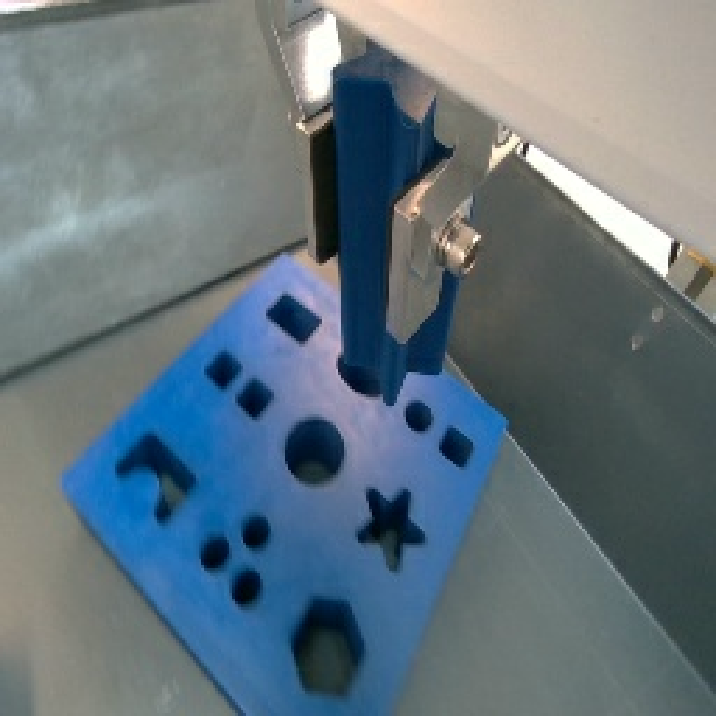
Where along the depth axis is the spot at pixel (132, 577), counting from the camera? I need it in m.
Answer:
Roughly 0.26 m.
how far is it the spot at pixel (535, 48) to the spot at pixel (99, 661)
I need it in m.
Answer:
About 0.34 m.
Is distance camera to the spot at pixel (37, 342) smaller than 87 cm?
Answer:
yes
